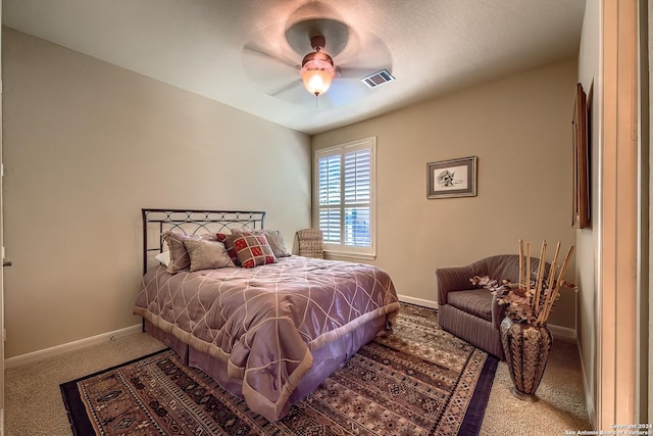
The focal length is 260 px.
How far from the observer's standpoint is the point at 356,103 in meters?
3.54

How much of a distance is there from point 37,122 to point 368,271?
321cm

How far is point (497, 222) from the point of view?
3002mm

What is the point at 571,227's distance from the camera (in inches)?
101

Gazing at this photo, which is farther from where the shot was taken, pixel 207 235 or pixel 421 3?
pixel 207 235

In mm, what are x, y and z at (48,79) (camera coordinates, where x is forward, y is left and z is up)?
(2326, 2441, 1218)

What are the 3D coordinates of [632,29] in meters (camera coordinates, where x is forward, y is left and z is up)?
(1.05, -1.22, 0.75)

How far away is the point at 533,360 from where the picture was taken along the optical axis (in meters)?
1.70

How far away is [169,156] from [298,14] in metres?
2.10

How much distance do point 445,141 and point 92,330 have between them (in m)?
4.36

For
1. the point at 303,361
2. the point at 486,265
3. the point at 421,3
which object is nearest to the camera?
the point at 303,361

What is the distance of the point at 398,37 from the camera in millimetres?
2250

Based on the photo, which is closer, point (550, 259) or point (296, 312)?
point (296, 312)

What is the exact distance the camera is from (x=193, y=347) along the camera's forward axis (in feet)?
6.72

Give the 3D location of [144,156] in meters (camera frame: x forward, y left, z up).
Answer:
(2.87, 1.97, 0.66)

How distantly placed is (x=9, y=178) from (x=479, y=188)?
4467 mm

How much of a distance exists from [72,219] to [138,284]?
866 mm

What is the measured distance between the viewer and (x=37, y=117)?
2271 mm

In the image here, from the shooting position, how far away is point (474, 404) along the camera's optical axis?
1.68m

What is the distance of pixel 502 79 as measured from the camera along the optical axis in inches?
117

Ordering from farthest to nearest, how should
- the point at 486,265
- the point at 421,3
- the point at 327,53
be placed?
the point at 486,265 → the point at 327,53 → the point at 421,3

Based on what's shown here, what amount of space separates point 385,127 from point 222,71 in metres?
2.29
